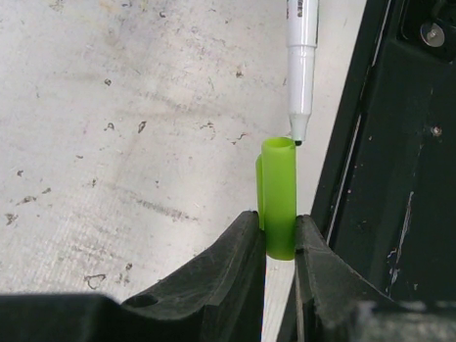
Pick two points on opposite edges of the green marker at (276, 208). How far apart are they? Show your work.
Physical size ≈ 4.1 cm
Edges: (274, 138), (278, 259)
Size in pixels = sqrt((278 - 274)^2 + (259 - 138)^2) = 121 px
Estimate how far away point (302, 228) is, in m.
0.123
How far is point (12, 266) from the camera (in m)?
0.292
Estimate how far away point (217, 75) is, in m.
0.369
